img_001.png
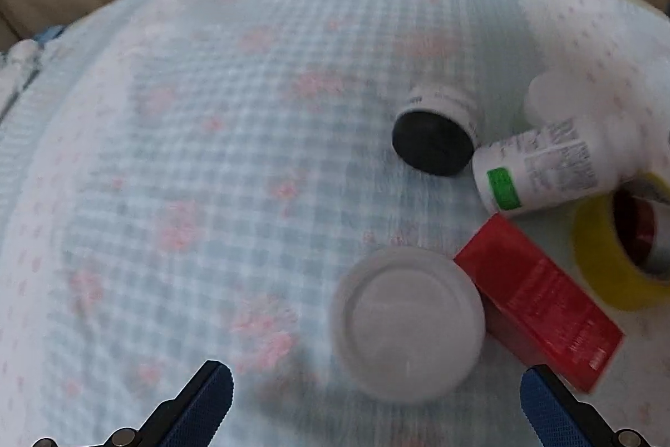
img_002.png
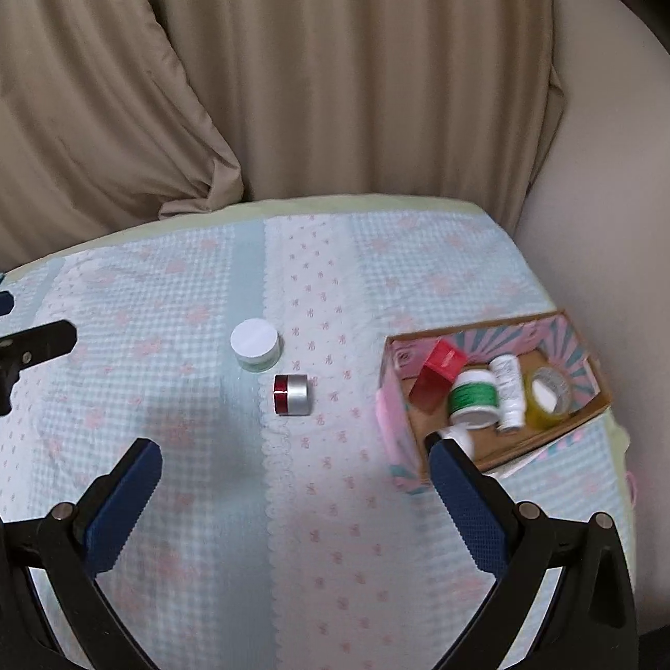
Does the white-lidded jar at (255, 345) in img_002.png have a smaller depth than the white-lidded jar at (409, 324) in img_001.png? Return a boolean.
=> false
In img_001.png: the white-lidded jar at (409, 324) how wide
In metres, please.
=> around 0.070m
